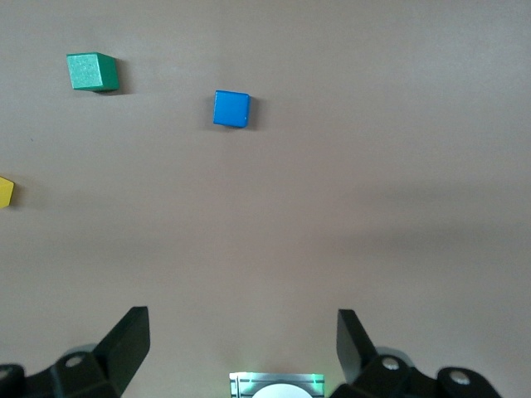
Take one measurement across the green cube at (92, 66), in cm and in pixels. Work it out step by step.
Physical span ≈ 5.4 cm
Opposite edges: (91, 52), (94, 90)
Apparent span = sqrt((94 - 91)^2 + (90 - 52)^2) = 38 px
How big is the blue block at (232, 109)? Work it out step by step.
Physical span ≈ 5.3 cm
Opposite edges: (214, 107), (248, 111)
Apparent span = sqrt((248 - 214)^2 + (111 - 107)^2) = 34 px
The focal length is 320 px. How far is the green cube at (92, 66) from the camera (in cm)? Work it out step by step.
Depth = focal length * physical span / apparent span = 320 * 5.4 / 38 = 45.5 cm
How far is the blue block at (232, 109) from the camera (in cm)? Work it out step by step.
Depth = focal length * physical span / apparent span = 320 * 5.3 / 34 = 49.9 cm
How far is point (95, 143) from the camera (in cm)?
55.7
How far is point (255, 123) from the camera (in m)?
0.537
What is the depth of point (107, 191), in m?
0.580
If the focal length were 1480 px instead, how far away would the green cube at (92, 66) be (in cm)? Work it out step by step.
Depth = focal length * physical span / apparent span = 1480 * 5.4 / 38 = 210.3 cm
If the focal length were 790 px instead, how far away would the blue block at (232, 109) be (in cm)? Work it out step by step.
Depth = focal length * physical span / apparent span = 790 * 5.3 / 34 = 123.1 cm
